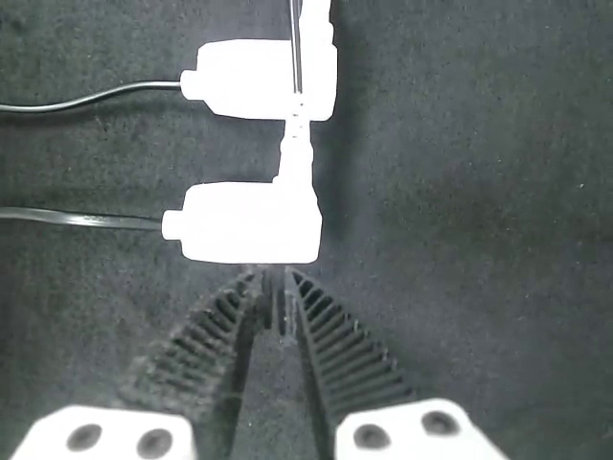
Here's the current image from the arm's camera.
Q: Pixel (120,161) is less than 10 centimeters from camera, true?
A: no
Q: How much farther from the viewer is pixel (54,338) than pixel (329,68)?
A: 3.5 centimeters
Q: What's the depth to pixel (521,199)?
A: 17.8 centimeters
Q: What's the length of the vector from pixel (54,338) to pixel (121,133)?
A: 9.2 centimeters
